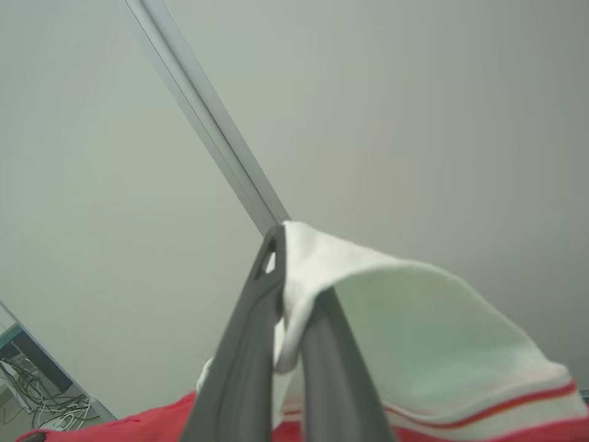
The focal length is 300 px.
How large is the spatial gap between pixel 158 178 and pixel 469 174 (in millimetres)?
555

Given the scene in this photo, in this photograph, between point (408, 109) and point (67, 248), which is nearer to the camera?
point (408, 109)

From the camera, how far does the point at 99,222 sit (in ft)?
2.292

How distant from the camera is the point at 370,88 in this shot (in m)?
0.435

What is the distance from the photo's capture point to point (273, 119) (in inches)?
19.41

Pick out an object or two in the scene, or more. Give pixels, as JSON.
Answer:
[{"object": "white sleeve", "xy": [423, 318]}]

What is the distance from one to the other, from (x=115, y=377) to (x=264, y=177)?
930 millimetres

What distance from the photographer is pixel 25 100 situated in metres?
0.617

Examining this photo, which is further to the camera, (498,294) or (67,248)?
(67,248)

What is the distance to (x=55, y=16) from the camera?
20.54 inches

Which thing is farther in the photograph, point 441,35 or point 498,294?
point 498,294

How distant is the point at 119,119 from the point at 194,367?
65.6cm

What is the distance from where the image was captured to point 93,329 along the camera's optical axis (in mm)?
901

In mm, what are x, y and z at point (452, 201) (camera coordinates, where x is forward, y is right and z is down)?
(466, 244, -31)

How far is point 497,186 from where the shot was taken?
43.9cm

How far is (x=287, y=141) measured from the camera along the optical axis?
501mm

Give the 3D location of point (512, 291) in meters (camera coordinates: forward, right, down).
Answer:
(0.497, 0.363, 0.118)

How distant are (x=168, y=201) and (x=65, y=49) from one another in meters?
0.337
